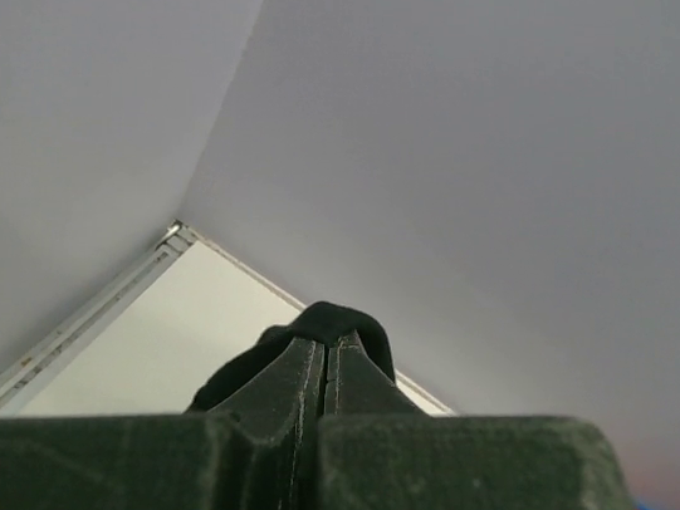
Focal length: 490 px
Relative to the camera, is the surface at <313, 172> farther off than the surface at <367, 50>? yes
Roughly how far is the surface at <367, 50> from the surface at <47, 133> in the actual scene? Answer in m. 0.376 m
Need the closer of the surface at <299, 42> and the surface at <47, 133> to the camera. the surface at <47, 133>
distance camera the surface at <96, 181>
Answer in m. 0.537 m
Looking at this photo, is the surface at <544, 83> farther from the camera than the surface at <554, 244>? no
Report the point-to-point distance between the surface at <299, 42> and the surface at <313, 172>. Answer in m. 0.185 m
